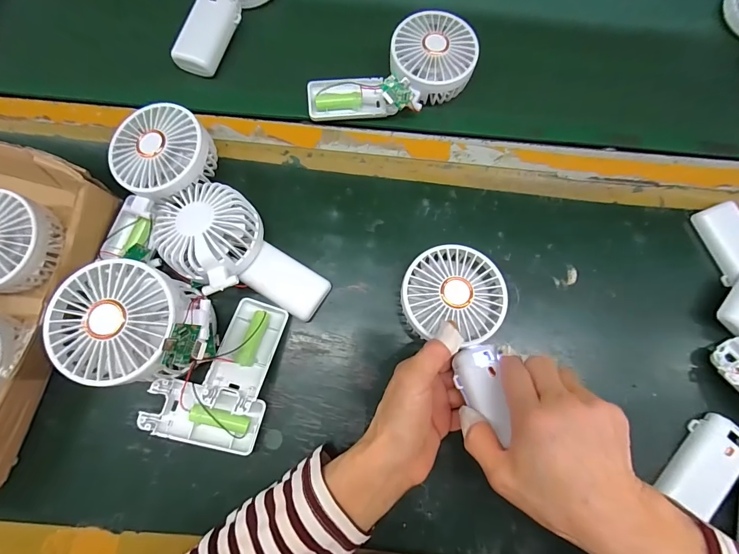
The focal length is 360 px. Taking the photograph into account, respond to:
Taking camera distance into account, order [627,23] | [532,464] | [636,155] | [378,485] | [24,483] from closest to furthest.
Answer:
[532,464], [378,485], [24,483], [636,155], [627,23]

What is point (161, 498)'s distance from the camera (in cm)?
30.7

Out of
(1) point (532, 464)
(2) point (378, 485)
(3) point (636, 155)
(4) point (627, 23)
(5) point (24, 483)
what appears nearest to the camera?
(1) point (532, 464)

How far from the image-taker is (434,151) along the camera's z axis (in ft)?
1.237

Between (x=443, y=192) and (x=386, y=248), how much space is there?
3.30 inches

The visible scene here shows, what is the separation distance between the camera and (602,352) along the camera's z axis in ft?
1.133

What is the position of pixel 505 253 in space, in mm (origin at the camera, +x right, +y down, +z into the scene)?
(133, -24, 357)

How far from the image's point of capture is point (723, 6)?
44.3 cm

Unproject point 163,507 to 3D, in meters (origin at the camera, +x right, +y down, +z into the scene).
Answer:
(-0.171, 0.191, 0.304)

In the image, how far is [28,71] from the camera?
1.693 ft

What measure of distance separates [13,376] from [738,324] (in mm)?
623

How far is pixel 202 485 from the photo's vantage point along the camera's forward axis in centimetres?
31.2

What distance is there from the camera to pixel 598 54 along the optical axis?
0.532 metres

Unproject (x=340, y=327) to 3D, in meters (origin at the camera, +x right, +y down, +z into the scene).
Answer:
(-0.027, 0.047, 0.343)

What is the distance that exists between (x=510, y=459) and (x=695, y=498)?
21.7 cm

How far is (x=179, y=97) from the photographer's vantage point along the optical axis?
732 millimetres

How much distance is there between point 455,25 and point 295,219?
0.856 ft

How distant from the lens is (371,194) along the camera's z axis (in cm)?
36.8

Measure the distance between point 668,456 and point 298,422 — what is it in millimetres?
331

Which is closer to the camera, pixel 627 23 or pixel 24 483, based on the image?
pixel 24 483

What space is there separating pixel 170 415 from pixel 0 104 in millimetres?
379

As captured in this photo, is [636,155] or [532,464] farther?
[636,155]

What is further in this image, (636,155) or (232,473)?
(636,155)
